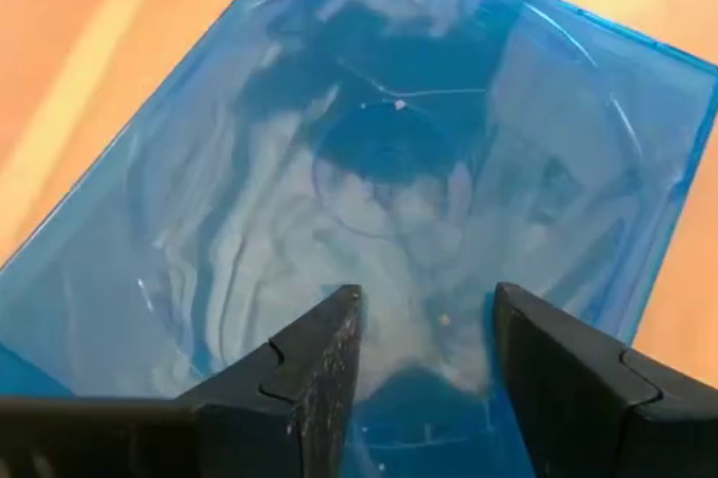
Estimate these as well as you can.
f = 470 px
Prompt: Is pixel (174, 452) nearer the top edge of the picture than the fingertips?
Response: no

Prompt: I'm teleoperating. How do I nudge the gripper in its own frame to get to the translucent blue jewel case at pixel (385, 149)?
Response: left: 0.7 cm / up: 3.1 cm / forward: 3.4 cm

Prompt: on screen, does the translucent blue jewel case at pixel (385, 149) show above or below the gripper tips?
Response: above

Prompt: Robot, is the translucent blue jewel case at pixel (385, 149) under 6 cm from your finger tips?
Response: yes

